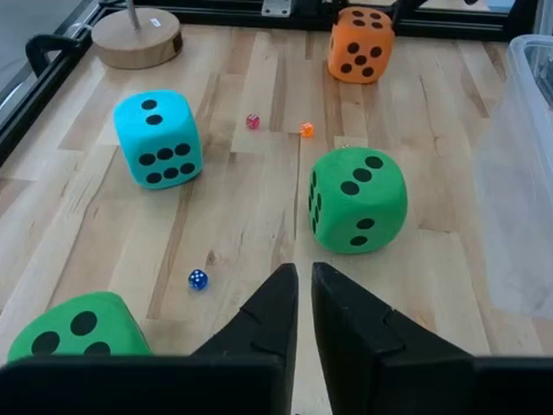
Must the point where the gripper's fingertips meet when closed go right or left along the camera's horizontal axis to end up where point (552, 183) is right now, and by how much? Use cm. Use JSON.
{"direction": "right", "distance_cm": 18.0}

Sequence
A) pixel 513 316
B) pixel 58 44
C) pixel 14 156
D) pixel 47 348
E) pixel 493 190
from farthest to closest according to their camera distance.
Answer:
pixel 58 44 > pixel 14 156 > pixel 493 190 > pixel 513 316 > pixel 47 348

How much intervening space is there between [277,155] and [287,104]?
0.105 m

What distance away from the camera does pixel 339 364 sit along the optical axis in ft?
0.258

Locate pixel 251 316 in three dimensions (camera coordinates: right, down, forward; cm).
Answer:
(-0.5, 2.1, 7.1)

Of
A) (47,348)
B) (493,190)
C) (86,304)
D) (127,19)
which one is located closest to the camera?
(47,348)

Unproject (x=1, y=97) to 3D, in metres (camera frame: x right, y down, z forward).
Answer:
(-1.516, -0.607, 2.022)

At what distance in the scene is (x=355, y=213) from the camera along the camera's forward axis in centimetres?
32.8

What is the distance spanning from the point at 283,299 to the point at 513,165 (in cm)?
37.0

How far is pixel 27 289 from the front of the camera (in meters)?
0.347

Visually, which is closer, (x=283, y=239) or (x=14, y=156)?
(x=283, y=239)

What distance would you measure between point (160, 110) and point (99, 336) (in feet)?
0.787

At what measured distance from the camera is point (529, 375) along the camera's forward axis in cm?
3.5

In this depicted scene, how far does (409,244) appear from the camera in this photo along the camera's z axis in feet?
1.282

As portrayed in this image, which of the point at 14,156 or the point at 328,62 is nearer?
the point at 14,156

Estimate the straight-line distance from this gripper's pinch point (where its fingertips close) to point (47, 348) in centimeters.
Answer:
21.4

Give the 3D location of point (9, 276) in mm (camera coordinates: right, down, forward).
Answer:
(-259, 67, 355)

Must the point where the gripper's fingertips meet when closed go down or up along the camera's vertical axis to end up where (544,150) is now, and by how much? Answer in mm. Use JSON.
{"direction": "up", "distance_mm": 62}

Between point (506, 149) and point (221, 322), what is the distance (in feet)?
1.089

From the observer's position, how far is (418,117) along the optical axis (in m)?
0.523

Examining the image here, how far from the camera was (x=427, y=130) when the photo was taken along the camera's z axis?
50.5 cm

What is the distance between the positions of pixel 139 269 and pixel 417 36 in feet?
1.996

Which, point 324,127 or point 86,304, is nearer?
point 86,304

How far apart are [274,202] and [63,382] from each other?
15.22 inches

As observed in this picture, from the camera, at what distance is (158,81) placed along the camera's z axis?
22.04 inches

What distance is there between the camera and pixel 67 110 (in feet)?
1.684

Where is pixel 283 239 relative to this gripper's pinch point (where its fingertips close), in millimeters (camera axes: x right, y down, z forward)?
(-1, 13, 281)
